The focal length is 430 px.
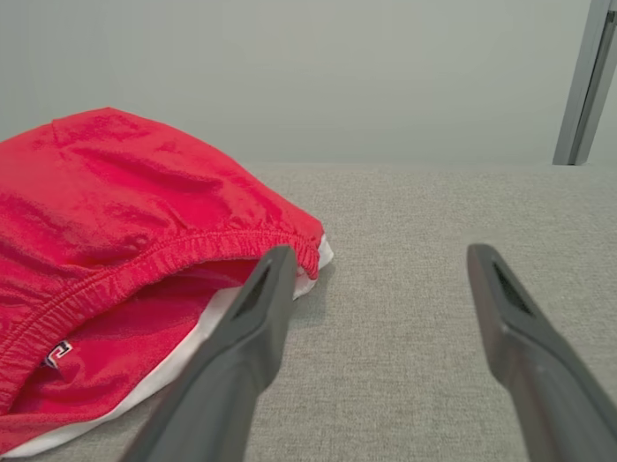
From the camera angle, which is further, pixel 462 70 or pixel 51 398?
pixel 462 70

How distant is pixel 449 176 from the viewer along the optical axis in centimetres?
39.7

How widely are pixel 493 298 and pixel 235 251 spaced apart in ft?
0.517

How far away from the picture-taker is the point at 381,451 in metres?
0.191

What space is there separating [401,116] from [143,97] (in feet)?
1.303

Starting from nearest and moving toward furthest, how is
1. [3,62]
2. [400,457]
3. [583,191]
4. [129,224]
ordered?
1. [400,457]
2. [129,224]
3. [583,191]
4. [3,62]

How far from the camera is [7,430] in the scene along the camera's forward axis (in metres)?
0.206

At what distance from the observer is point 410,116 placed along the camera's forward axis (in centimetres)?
66.9

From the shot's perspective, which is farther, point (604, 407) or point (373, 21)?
point (373, 21)

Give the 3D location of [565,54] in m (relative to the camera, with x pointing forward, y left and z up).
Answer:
(0.580, -0.381, 0.265)

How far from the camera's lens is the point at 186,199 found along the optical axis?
0.249 metres

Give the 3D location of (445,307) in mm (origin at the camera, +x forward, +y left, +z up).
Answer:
(251, -80, -46)

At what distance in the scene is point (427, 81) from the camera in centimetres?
63.4

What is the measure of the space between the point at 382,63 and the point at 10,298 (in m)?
0.551

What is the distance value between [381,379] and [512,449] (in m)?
0.066

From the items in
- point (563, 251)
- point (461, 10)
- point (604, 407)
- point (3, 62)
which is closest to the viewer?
point (604, 407)

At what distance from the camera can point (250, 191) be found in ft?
0.830

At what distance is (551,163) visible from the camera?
68.3cm

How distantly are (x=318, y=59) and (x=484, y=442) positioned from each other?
57.4cm

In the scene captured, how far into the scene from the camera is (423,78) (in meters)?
0.632

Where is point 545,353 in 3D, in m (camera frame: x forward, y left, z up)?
(0.066, -0.038, -0.020)

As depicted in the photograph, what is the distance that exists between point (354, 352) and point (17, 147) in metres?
0.211

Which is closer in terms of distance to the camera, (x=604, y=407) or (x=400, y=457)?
(x=604, y=407)
